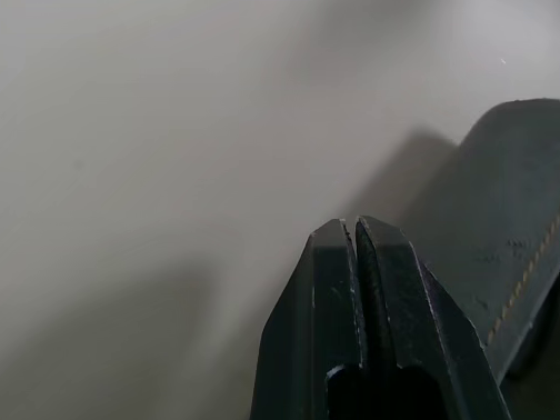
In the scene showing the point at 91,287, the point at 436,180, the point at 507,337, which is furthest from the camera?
the point at 436,180

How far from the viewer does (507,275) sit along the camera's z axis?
97 millimetres

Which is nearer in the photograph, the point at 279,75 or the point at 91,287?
the point at 91,287

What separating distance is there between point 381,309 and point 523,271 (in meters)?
0.051

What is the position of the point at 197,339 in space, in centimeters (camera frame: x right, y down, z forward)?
(-2.2, 3.5, 12.0)

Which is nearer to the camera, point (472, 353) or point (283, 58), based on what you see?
point (472, 353)

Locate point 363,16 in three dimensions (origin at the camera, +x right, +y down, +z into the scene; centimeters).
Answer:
(3.6, -8.3, 18.1)

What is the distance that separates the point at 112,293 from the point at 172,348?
2.1 cm

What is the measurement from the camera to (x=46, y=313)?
11.1 cm

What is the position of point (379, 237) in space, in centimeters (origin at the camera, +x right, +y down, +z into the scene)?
(1.9, 0.5, 8.2)

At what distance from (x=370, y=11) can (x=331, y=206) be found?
95 mm

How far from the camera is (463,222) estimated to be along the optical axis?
4.57 inches

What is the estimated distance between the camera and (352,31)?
0.577 feet

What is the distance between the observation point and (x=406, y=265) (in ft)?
0.237

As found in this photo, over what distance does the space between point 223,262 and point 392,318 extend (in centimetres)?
7.3

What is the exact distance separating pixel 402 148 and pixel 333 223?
0.084m

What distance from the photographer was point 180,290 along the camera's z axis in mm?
122

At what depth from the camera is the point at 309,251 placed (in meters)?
0.078

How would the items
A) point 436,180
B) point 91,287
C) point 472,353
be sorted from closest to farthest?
point 472,353
point 91,287
point 436,180

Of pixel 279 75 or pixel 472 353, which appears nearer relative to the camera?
pixel 472 353

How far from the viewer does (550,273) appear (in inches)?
3.75

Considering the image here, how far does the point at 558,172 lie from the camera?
11.6 cm
